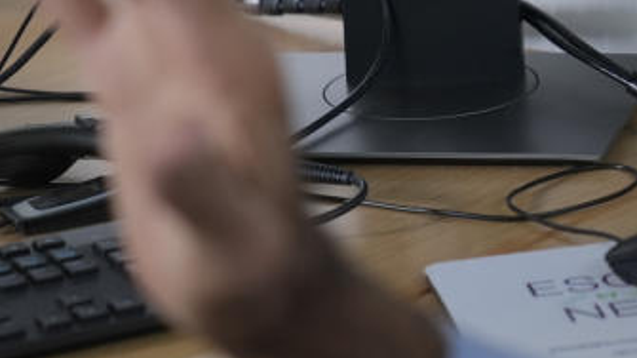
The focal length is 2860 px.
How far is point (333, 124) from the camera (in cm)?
156.7
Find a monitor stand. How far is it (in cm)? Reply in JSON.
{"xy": [453, 58], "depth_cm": 161.5}
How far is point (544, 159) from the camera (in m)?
1.512
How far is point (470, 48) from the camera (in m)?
1.615
